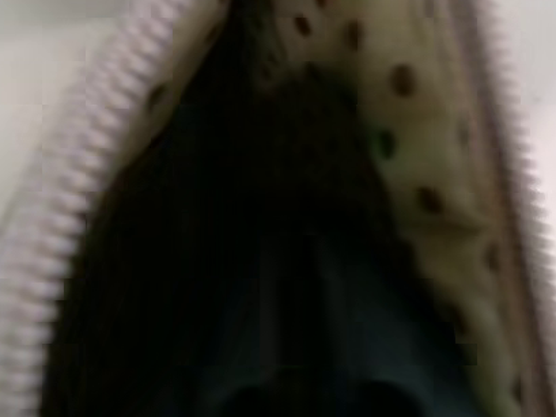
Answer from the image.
From the look of it, the surface at (x=146, y=79) is 59 millimetres from the camera.
From the look of it, the surface at (x=469, y=261) is 68 millimetres from the camera.
From the look of it, the surface at (x=473, y=345) is 66 millimetres from the camera.
From the look of it, the surface at (x=458, y=352) is 64 millimetres from the camera.
From the look of it, the surface at (x=513, y=340) is 66 millimetres from the camera.
From the look of it, the surface at (x=337, y=275) is 67 millimetres from the camera.
Taking depth into account, the surface at (x=146, y=79) and the surface at (x=513, y=340) are 53 millimetres apart.
